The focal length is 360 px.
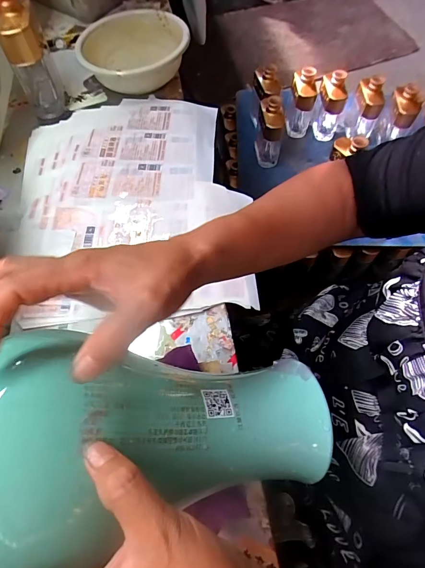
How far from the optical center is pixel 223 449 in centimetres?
25.1

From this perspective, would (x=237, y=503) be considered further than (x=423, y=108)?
No

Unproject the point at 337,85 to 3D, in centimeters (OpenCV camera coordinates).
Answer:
(33.4, -53.1, 95.0)

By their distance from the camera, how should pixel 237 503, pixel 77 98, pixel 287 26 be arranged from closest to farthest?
pixel 237 503
pixel 77 98
pixel 287 26

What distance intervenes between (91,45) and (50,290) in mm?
594

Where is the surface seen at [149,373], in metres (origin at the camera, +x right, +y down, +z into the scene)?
(-0.045, 0.064, 0.257)

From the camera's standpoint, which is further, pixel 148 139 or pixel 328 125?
pixel 328 125

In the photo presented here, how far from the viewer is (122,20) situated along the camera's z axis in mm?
642

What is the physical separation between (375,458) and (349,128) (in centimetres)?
97.7

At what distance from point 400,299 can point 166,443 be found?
8.05 inches

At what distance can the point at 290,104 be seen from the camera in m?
1.034

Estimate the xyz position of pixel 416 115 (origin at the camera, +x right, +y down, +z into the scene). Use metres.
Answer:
(0.528, -0.437, 0.920)

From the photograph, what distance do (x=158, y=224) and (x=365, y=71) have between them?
169.0 cm

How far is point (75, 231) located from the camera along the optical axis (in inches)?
19.67

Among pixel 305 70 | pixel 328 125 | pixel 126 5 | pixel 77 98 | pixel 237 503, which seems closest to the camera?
pixel 237 503

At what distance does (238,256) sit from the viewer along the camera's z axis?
0.968 feet

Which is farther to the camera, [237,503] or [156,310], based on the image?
[237,503]

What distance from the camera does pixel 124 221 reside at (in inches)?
19.98

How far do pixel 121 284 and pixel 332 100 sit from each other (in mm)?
943

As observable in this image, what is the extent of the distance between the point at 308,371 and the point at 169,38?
25.44 inches

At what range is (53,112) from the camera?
0.613 metres

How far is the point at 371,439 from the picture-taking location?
0.330 m

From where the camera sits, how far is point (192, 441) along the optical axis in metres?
0.238
